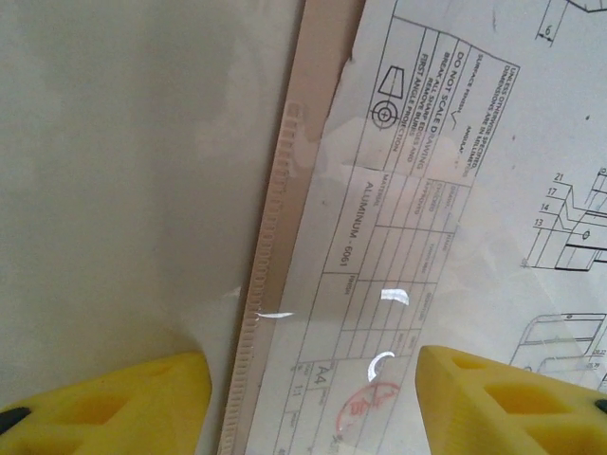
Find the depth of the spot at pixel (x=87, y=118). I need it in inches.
approx. 2.4 inches
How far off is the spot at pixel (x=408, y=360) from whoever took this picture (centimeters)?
approx. 11.6 centimeters
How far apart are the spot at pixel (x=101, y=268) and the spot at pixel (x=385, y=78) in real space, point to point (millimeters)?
approx. 69 millimeters
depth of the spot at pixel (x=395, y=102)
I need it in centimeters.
approx. 8.1 centimeters
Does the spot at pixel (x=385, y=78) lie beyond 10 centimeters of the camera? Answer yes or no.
no
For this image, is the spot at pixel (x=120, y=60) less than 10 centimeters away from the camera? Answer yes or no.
yes
